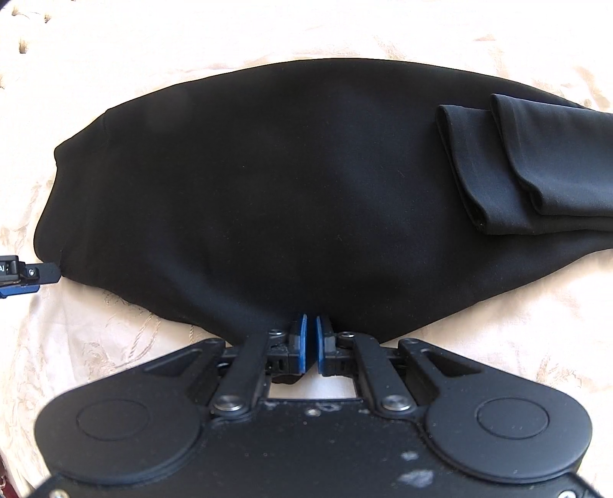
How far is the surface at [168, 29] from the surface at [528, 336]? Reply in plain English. The straight-line distance between the surface at [168, 29] and the surface at [528, 336] is 19.2 inches.
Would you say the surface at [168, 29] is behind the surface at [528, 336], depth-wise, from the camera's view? Yes
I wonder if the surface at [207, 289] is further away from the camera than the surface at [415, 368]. Yes
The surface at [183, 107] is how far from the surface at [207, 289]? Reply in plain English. Straight-line distance, the surface at [207, 289] to the surface at [183, 107]: 4.5 inches.
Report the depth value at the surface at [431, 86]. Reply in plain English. Seen from the camera, the surface at [431, 86] lies at a depth of 5.2 inches.
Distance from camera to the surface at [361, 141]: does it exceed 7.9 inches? No
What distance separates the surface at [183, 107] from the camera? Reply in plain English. The distance between the lens and the surface at [183, 107] is 5.8 inches.
